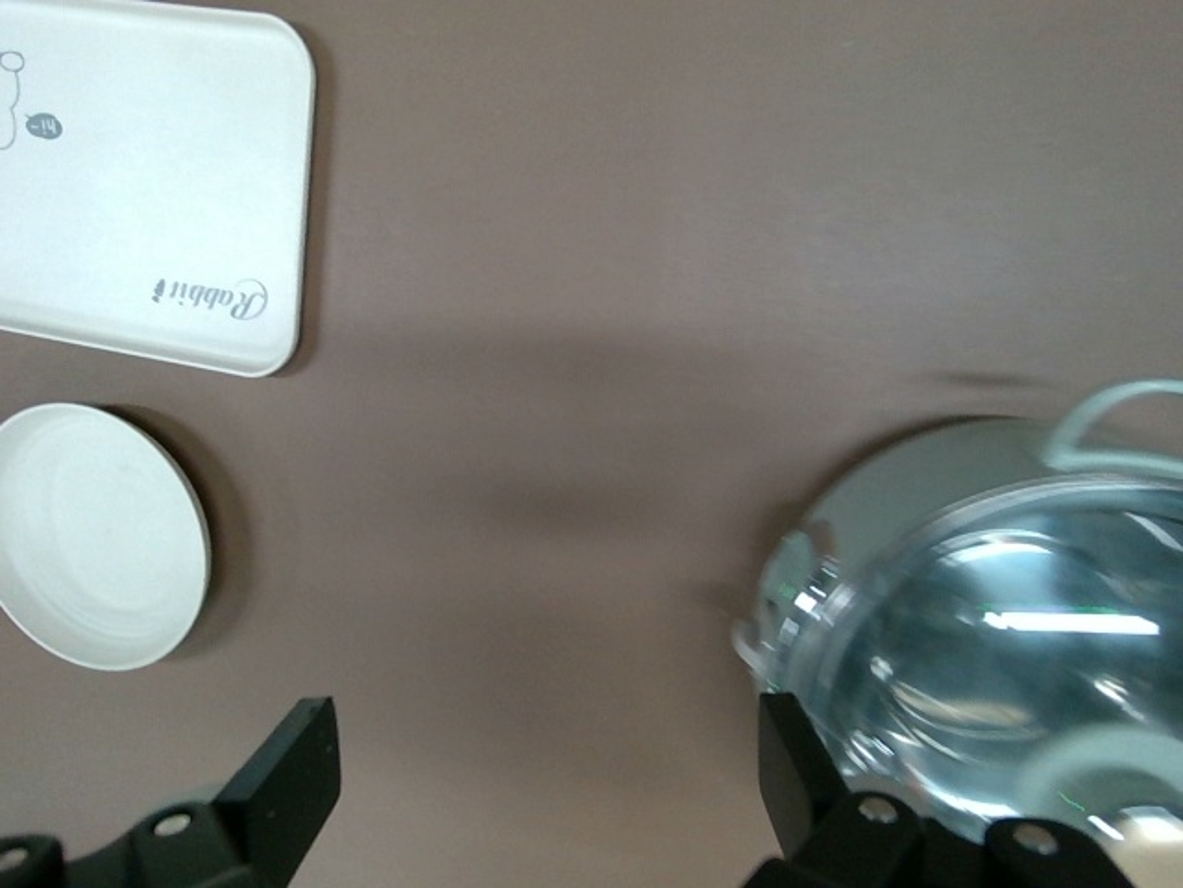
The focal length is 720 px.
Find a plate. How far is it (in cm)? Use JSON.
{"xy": [98, 537], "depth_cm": 53.7}
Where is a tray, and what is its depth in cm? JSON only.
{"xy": [148, 176], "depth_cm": 46.9}
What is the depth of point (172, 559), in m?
0.53
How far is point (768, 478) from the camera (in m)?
0.43
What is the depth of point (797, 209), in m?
0.39
